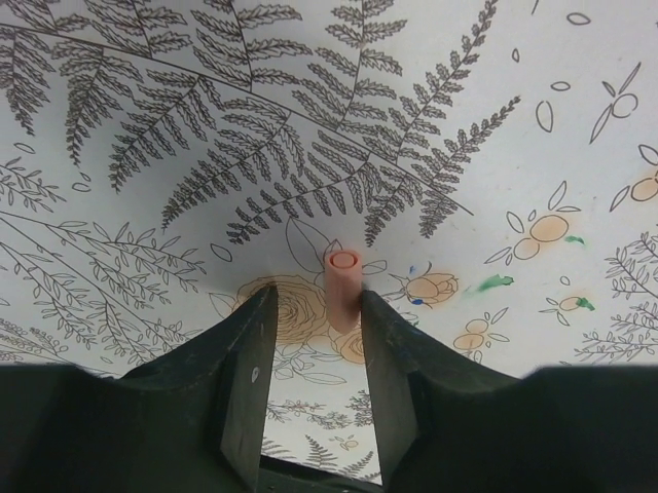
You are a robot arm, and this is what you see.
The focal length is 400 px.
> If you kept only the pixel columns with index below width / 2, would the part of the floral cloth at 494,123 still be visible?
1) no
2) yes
1
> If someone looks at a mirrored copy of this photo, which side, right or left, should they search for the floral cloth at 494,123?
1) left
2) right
1
